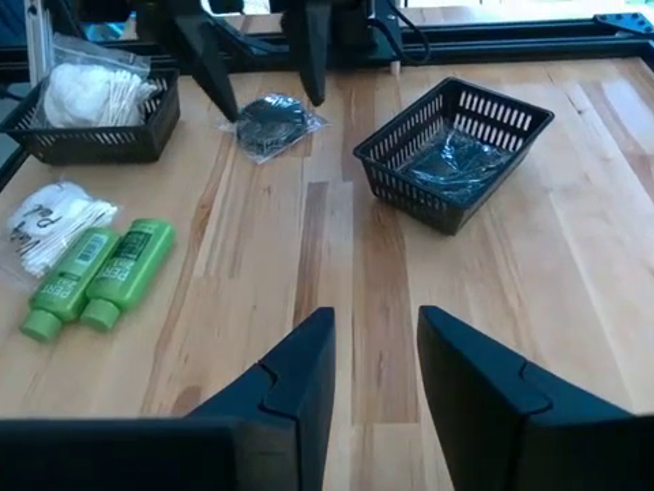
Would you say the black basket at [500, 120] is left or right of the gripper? The black basket at [500, 120]? right.
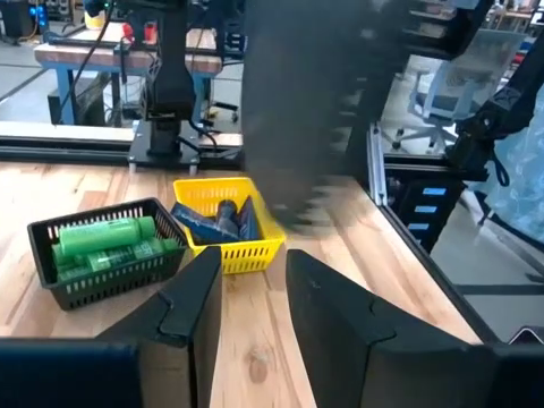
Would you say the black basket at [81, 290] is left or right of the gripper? The black basket at [81, 290]? left.
